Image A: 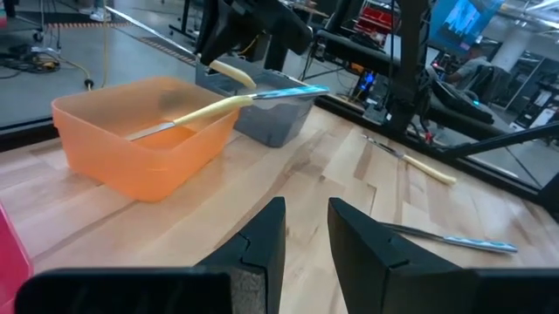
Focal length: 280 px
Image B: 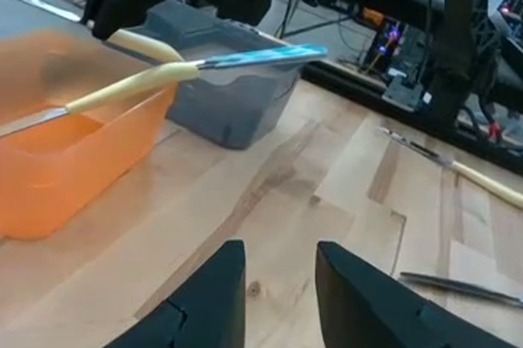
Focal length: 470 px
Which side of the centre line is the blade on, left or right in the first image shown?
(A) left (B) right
(A) left

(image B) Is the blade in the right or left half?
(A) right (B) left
(B) left

